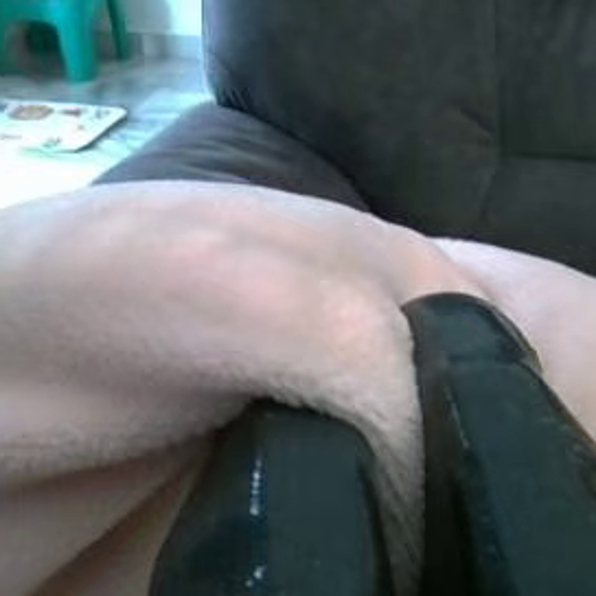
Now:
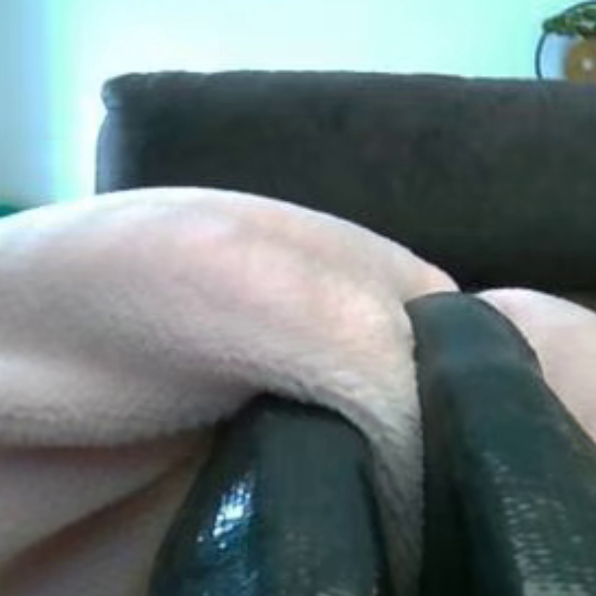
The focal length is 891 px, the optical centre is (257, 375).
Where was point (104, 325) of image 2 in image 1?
moved
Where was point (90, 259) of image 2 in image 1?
moved
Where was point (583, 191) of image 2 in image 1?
out of view
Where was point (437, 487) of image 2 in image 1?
on the gripper
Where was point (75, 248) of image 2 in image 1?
moved
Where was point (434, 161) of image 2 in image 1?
out of view
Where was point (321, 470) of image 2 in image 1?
on the gripper
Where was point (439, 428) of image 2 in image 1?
on the gripper
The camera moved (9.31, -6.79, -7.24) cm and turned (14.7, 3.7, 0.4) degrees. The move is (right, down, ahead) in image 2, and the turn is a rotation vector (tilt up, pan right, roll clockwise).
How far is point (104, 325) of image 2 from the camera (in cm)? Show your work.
In image 1: it moved, so can't triangulate
Depth ≈ 7.8 cm
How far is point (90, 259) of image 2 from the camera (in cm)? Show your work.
In image 1: it moved, so can't triangulate
Depth ≈ 8.2 cm
